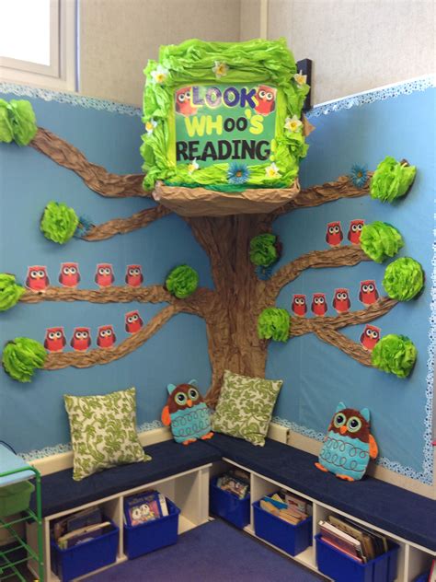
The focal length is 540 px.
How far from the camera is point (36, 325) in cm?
285

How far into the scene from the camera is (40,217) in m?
2.84

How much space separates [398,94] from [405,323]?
1.15m

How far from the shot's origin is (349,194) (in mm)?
2951

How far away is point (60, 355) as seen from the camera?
2.94 meters

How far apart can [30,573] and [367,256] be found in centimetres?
238

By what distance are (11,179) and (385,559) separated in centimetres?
260

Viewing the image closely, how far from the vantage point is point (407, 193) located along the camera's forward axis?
2.68 meters

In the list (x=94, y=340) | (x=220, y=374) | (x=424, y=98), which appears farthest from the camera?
(x=220, y=374)

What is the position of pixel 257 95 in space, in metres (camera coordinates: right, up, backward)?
(0.20, 0.99, -2.70)

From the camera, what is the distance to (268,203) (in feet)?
8.92

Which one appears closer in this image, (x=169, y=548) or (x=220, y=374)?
(x=169, y=548)

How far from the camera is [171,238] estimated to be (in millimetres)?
3379

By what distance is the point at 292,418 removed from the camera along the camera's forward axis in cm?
333

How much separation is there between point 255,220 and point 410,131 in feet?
3.81

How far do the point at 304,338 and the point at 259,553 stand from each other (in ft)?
4.01

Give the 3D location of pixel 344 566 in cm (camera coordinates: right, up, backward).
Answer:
(61, -132, -256)

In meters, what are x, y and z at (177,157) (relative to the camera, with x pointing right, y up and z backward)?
(-0.20, 0.69, -2.74)

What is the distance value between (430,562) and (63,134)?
9.21 ft

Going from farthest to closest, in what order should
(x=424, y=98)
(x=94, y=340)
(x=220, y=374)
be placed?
1. (x=220, y=374)
2. (x=94, y=340)
3. (x=424, y=98)

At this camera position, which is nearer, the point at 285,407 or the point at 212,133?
the point at 212,133

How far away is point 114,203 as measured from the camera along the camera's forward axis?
312 centimetres
